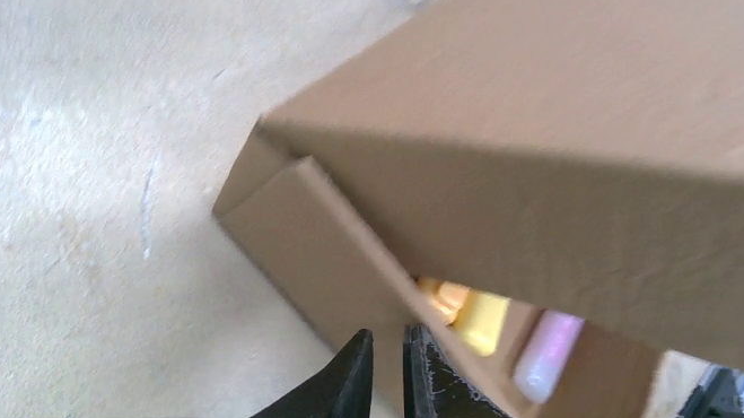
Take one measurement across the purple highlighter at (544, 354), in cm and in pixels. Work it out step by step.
Real span ≈ 2.5 cm
Edges: (526, 346), (565, 363)
Apparent span = √((565 - 526)² + (363 - 346)²) = 43 px
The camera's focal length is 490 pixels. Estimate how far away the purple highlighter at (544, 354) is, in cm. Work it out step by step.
Depth = focal length × real span / apparent span = 490 × 2.5 / 43 = 28.5 cm
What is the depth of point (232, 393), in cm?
17.2
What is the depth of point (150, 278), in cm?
15.9
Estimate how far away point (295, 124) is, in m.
0.132
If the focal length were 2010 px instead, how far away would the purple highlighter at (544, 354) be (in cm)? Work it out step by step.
Depth = focal length × real span / apparent span = 2010 × 2.5 / 43 = 116.9 cm
